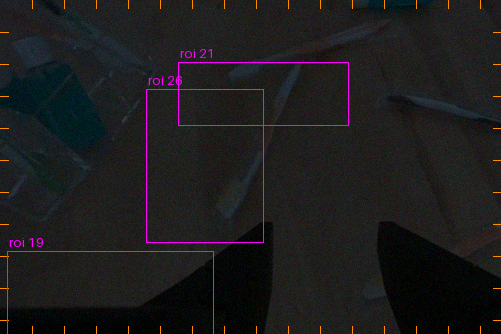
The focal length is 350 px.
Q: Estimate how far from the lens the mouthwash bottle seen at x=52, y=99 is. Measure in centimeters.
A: That's 27.1 centimetres.
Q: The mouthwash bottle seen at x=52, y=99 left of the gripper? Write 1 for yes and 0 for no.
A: 1
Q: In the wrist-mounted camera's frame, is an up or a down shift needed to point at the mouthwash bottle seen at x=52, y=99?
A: Go up to aim at the mouthwash bottle seen at x=52, y=99.
